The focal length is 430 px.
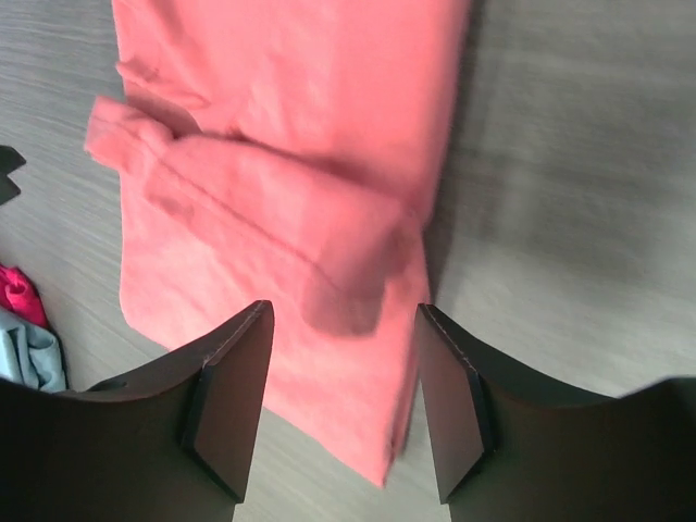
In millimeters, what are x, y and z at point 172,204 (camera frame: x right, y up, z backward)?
(-85, 27, -204)

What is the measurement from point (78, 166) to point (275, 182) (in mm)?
266

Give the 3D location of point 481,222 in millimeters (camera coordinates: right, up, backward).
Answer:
(52, 15, -169)

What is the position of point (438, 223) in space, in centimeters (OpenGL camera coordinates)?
(3.8, 1.6, -18.0)

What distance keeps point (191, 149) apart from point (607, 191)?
0.171 m

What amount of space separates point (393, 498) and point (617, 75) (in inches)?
9.57

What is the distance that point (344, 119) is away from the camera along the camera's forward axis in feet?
0.562

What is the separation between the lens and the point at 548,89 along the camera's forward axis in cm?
14.1

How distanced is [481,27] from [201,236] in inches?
5.78

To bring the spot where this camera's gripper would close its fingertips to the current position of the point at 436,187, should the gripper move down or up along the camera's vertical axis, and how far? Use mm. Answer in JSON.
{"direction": "up", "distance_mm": 48}

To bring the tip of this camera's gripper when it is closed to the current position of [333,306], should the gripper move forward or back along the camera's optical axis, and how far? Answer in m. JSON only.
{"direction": "forward", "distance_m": 0.020}

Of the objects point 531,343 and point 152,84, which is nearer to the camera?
point 531,343

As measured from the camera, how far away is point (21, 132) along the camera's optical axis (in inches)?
15.55

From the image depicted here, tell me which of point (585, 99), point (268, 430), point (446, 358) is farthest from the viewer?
point (268, 430)

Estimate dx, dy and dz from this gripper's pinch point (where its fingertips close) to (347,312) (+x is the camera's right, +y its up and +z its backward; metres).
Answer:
(0.002, -0.003, -0.022)

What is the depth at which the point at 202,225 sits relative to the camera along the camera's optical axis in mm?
198

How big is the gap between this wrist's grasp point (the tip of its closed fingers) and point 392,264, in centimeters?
2.9

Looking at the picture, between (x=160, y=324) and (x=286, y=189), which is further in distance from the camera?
(x=160, y=324)

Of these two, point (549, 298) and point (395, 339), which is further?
point (395, 339)

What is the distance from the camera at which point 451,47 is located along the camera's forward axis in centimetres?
13.7

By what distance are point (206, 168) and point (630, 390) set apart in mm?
194

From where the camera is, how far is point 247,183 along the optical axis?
0.599 feet

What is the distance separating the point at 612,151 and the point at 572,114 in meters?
0.018

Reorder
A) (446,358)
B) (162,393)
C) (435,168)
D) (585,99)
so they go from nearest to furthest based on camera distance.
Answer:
(162,393) < (446,358) < (585,99) < (435,168)

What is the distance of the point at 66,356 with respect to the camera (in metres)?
0.531

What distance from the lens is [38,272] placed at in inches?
19.39

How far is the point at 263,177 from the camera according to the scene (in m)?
0.179
